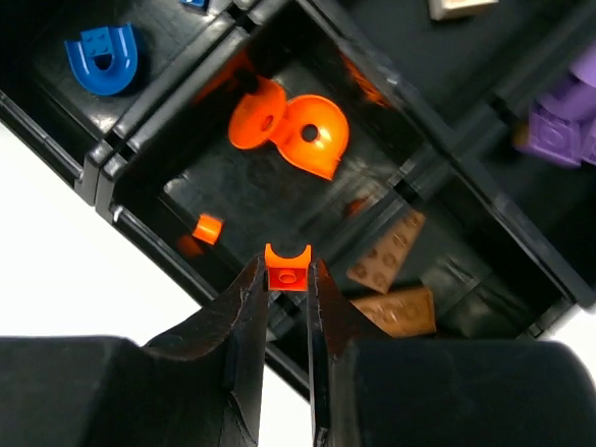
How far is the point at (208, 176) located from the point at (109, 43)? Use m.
Straight line: 0.103m.

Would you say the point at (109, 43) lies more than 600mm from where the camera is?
no

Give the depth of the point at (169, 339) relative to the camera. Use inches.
Roughly 2.9in from the viewpoint.

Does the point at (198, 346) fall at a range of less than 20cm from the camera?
yes

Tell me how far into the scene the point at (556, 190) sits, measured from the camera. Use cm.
28.5cm, roughly.

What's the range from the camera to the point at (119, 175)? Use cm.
20.8cm.

